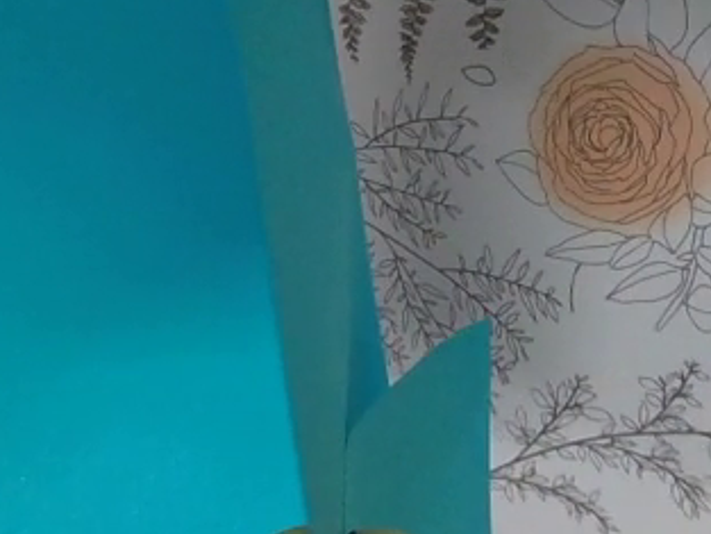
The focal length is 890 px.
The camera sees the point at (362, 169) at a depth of 237 millimeters.
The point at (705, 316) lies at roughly 188 millimeters from the camera.
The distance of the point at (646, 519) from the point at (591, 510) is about 13 millimeters.
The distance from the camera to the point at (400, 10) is 222 millimeters.
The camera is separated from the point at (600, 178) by 197 millimeters.
